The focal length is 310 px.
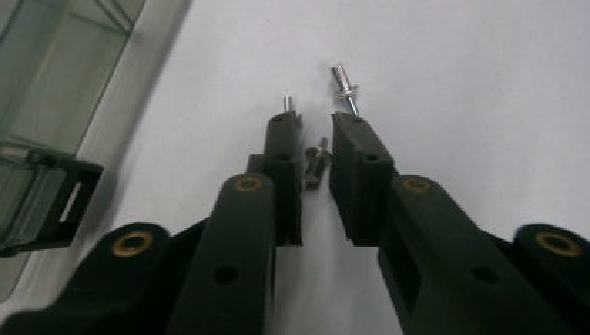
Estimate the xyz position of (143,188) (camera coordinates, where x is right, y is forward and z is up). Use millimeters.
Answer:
(-52, 106, -7)

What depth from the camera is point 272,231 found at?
6.8 cm

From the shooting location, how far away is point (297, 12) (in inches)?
4.53

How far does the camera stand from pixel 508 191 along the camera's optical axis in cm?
11.4

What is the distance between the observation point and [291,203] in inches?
3.24

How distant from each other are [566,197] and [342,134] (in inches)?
3.76

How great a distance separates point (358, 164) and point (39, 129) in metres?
0.11

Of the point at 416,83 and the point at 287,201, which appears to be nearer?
the point at 287,201

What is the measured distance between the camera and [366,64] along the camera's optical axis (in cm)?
11.5

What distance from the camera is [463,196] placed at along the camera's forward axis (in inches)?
4.46

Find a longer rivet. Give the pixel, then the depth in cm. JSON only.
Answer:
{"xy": [345, 86], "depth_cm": 11.0}

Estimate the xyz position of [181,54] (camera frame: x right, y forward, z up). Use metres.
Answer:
(-0.041, 0.111, 0.040)

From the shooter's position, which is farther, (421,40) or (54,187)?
(421,40)

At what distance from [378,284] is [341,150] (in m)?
0.05

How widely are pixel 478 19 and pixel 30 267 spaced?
18.3cm

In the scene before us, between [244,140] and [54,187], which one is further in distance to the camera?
[244,140]

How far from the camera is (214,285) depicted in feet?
0.17

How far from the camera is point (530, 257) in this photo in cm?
6.0

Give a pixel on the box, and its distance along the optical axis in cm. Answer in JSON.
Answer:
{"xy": [39, 104], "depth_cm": 10.6}
